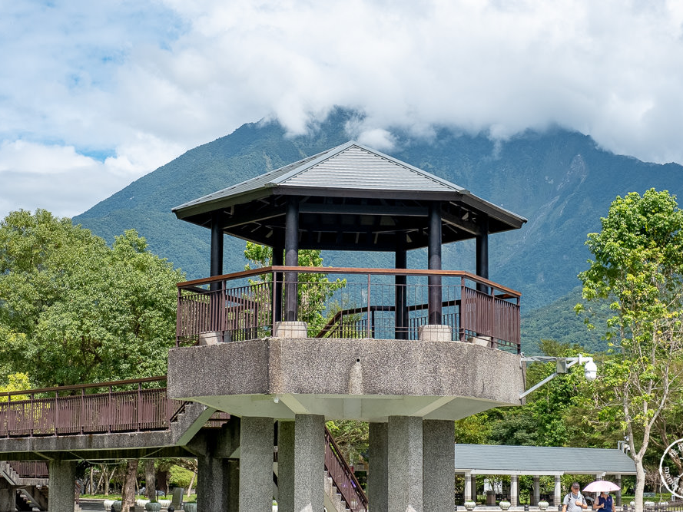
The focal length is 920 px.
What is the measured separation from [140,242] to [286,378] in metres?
39.2

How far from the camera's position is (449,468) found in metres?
18.5

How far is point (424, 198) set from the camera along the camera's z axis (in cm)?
1642

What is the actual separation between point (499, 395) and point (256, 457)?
15.8 feet

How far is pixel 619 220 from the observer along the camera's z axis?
120 feet

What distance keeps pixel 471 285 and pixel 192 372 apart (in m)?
5.39

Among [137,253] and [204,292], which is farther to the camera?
[137,253]

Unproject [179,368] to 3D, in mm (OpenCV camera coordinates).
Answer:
(-2948, 2054, 16826)

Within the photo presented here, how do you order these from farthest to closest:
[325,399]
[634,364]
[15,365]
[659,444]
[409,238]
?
[659,444], [15,365], [634,364], [409,238], [325,399]

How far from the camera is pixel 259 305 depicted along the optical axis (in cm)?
1611

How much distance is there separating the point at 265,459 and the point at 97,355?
24.4 meters

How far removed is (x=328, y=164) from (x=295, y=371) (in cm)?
450

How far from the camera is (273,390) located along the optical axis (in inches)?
593

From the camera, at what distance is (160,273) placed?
4070 centimetres

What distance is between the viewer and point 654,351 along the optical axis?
3464 cm

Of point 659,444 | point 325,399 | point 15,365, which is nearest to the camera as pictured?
point 325,399

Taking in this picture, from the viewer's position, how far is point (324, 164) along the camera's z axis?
58.1 feet

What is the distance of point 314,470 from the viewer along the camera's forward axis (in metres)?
16.3

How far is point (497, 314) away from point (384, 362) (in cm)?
317

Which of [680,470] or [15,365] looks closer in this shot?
[15,365]

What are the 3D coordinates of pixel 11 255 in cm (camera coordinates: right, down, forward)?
(-1868, -4, 5253)

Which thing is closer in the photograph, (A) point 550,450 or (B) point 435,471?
(B) point 435,471

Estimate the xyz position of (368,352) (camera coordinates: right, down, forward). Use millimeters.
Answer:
(444, 1599, 15254)
